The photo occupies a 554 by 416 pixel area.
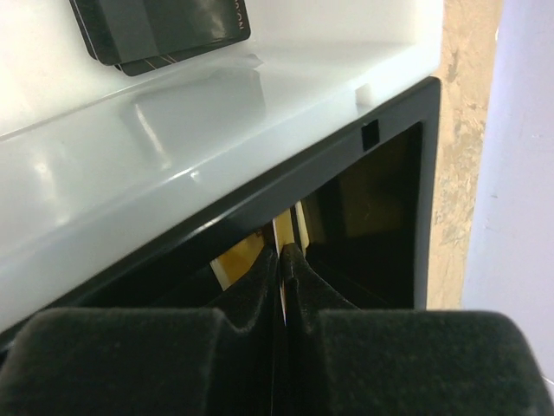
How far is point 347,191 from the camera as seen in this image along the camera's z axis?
145mm

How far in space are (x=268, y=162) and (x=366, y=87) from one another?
32 mm

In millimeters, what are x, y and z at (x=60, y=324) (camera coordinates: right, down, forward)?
(-22, 11, 34)

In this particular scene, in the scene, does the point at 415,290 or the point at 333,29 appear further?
the point at 415,290

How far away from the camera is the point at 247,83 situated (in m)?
0.092

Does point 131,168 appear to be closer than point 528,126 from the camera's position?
Yes

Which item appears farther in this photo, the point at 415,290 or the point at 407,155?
the point at 415,290

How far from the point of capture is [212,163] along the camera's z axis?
61mm

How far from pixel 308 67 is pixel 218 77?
0.030 m

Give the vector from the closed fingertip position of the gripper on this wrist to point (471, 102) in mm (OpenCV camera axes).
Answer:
(164, -111, 141)

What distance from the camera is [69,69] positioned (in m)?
0.103

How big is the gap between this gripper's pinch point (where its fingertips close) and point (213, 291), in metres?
0.049

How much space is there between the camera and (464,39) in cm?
24.9

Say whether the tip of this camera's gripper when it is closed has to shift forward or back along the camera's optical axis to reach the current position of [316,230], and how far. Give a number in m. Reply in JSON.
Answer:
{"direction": "forward", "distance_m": 0.035}

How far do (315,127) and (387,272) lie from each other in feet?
0.329

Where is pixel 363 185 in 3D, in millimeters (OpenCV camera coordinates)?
(32, -11, 135)

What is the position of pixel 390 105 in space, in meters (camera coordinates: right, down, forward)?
(0.028, -0.028, 0.087)

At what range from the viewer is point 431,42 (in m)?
0.091

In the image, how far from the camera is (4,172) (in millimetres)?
75

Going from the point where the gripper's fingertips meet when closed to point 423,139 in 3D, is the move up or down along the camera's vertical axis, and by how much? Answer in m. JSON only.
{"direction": "up", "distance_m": 0.038}

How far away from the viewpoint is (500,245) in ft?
1.366

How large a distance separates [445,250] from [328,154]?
343 mm

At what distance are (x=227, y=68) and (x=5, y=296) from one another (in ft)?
0.295

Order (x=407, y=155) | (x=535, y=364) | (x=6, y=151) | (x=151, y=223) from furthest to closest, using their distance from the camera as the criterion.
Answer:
(x=407, y=155) → (x=6, y=151) → (x=151, y=223) → (x=535, y=364)

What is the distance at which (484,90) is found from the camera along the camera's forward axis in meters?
0.298

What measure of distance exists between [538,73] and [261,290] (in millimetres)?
345

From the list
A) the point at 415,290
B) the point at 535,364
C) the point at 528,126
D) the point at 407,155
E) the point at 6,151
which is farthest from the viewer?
the point at 528,126
